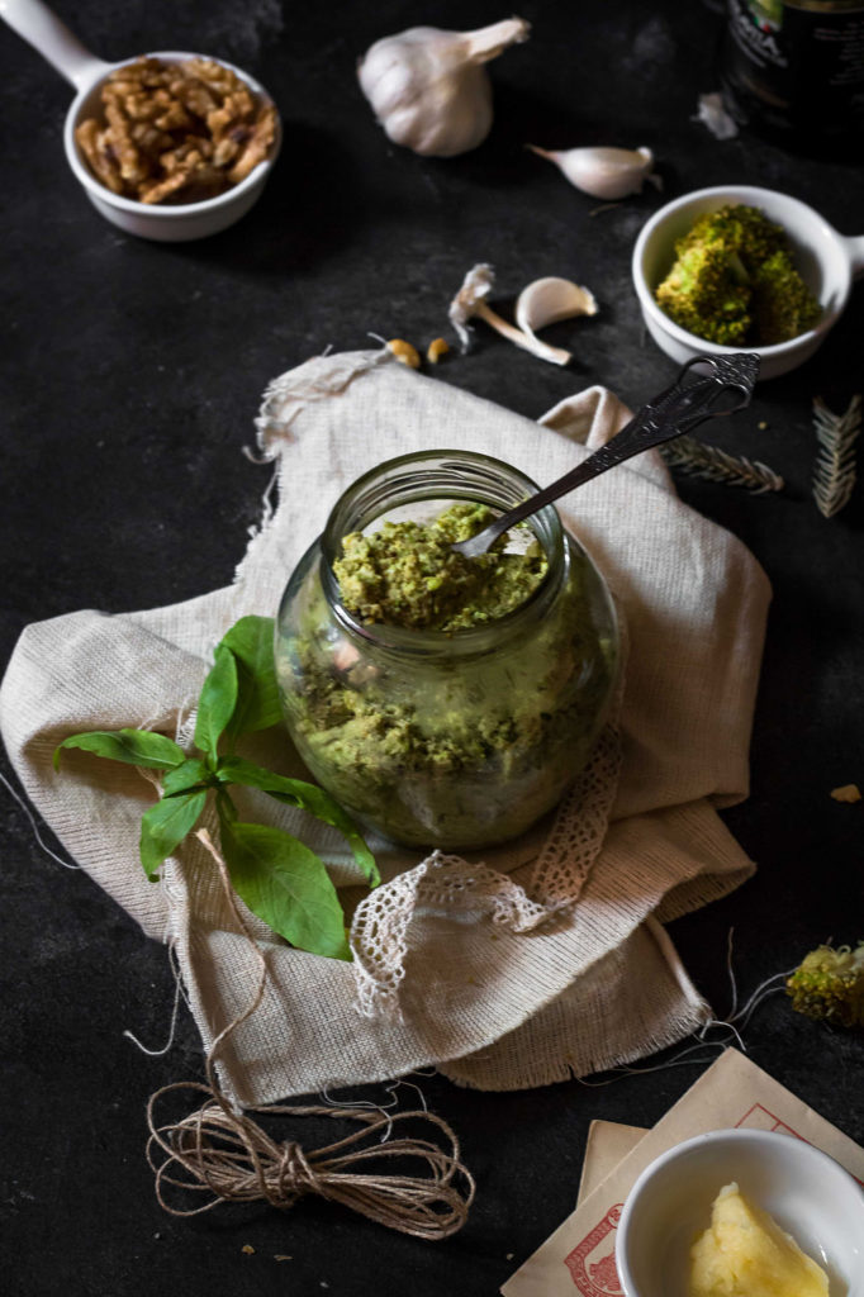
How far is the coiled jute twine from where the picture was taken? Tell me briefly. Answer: Estimated at 60.9 cm.
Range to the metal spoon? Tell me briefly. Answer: Roughly 57.9 cm.
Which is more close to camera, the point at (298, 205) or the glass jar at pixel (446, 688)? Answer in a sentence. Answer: Pretty sure it's the glass jar at pixel (446, 688).
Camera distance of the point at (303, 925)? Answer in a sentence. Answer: It's roughly 61.1 cm from the lens.
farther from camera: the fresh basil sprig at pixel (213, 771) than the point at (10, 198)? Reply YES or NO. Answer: NO.
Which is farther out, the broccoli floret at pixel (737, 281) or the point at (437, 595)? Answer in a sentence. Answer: The broccoli floret at pixel (737, 281) sits farther back.
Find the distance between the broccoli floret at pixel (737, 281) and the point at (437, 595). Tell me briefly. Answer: 20.1 cm
